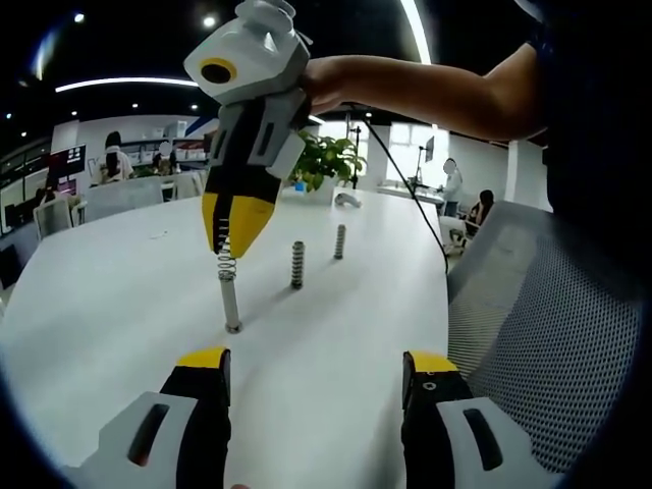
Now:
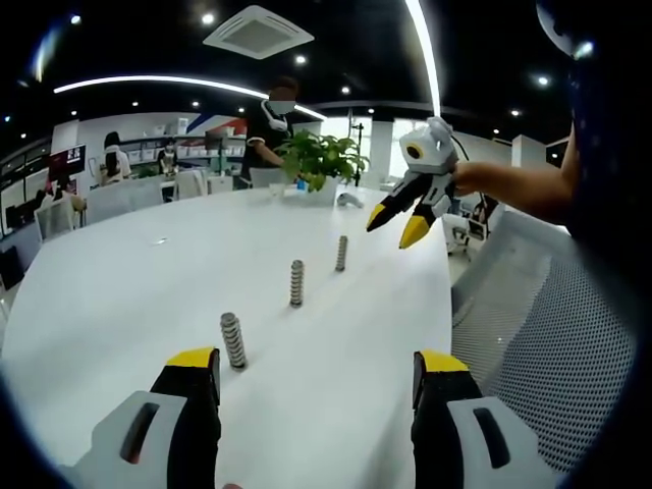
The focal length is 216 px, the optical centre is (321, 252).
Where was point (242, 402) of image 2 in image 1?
[245, 372]
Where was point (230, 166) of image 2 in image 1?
hidden
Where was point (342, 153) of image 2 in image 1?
[340, 153]
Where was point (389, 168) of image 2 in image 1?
[386, 171]
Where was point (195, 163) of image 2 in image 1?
[193, 166]
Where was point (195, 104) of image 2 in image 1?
[194, 107]
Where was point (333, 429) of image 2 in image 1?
[336, 397]
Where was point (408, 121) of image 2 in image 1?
[405, 125]
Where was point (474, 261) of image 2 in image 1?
[468, 249]
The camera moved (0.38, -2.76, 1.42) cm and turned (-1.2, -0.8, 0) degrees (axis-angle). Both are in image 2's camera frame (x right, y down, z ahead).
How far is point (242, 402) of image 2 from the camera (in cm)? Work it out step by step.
Match in image 1: (245, 372)
Lens distortion: too large to triangulate
Depth by eye ≈ 13.1 cm
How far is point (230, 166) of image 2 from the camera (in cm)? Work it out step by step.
Match in image 1: hidden, so can't triangulate
Depth by eye ≈ 414.0 cm
